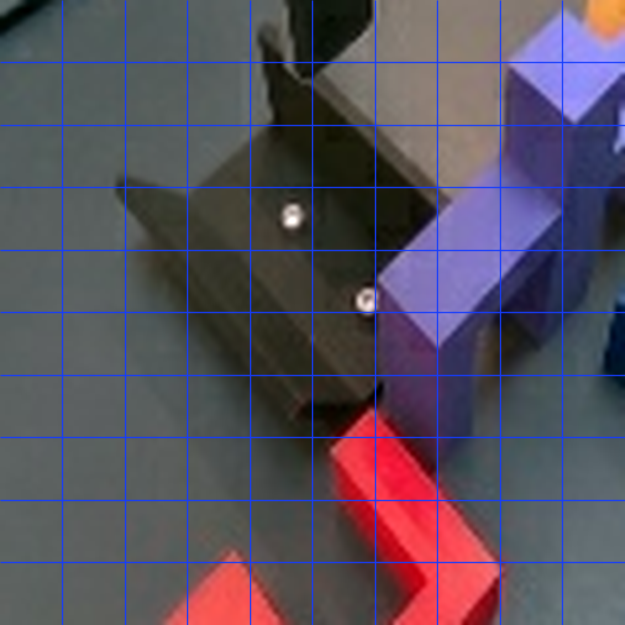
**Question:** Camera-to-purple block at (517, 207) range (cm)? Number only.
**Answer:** 28.7

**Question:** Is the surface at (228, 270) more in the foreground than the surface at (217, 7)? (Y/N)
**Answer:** Y.

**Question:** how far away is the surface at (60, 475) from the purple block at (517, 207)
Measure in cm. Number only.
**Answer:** 19.6

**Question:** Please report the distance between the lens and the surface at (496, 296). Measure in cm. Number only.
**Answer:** 28.0

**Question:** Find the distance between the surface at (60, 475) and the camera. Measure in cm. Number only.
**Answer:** 34.2

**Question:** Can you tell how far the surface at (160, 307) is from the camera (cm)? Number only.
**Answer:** 37.3

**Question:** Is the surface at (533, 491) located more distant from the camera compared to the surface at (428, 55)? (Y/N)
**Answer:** N.

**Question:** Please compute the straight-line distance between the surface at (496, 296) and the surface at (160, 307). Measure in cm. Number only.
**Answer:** 15.9

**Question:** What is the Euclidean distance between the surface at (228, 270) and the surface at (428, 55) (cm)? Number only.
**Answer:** 14.7

